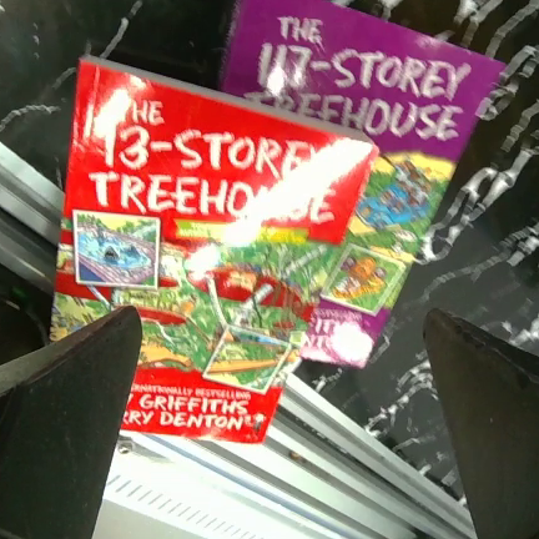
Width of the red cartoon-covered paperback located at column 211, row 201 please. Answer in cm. The red cartoon-covered paperback located at column 211, row 201: about 12.8cm.
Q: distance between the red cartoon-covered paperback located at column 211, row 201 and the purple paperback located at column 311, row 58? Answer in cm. It comes to 7.9cm.
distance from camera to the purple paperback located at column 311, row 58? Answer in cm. The purple paperback located at column 311, row 58 sits about 21.8cm away.
